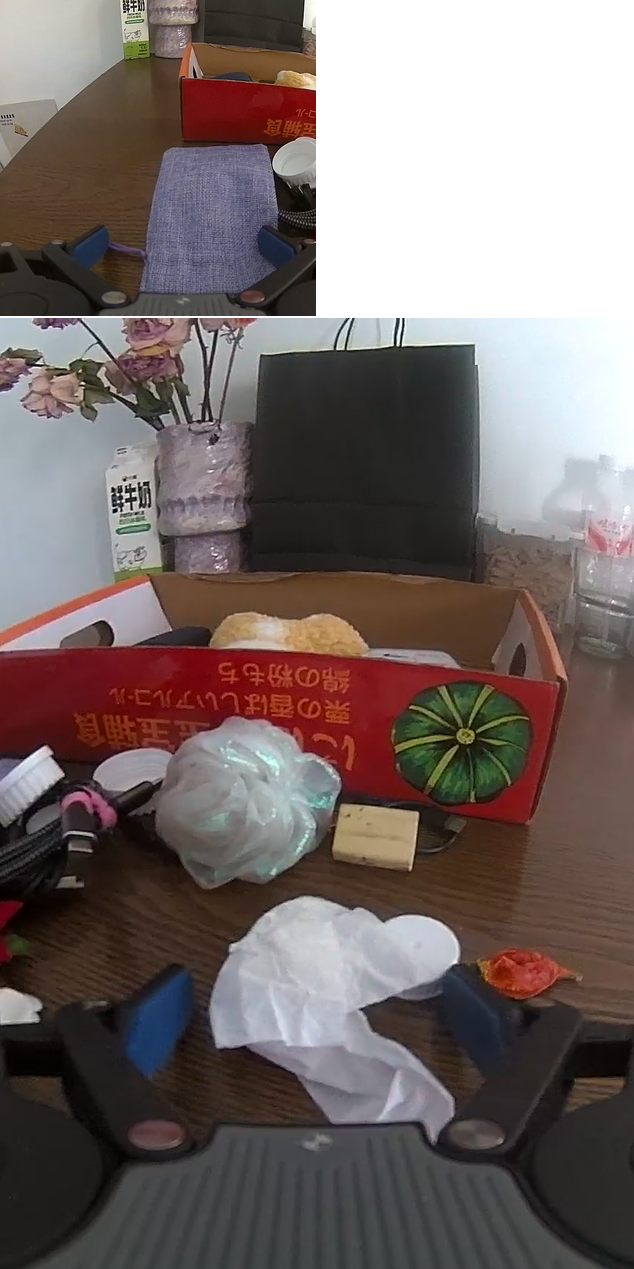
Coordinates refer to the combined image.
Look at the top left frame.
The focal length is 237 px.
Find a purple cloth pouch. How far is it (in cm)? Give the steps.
Location: (212, 221)
Endpoints: (148, 217), (277, 220)
Size in the image = sqrt((277 - 148)^2 + (220 - 217)^2) = 129 px
Actual size ≈ 9.0 cm
Depth = focal length * actual size / size in the image = 237 * 9.0 / 129 = 16.5 cm
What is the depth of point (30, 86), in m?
0.779
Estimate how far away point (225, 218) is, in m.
0.155
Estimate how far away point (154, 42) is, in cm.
61.3
